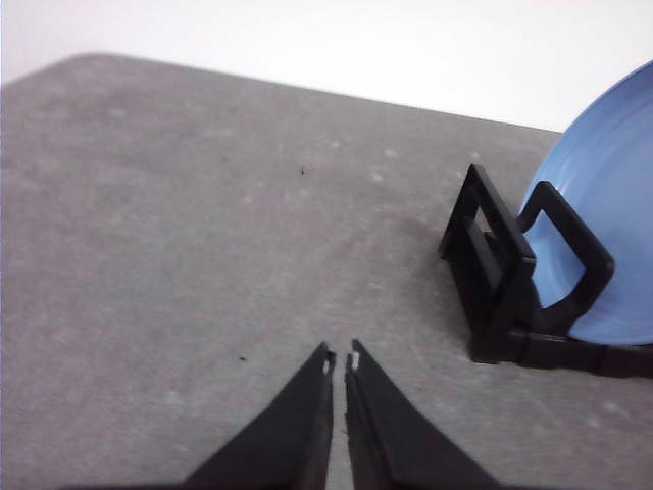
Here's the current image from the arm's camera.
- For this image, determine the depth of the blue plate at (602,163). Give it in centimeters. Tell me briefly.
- The blue plate at (602,163) sits about 35.3 centimeters away.
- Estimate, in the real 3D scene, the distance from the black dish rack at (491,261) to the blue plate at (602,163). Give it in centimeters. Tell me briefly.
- Just about 13.3 centimeters.
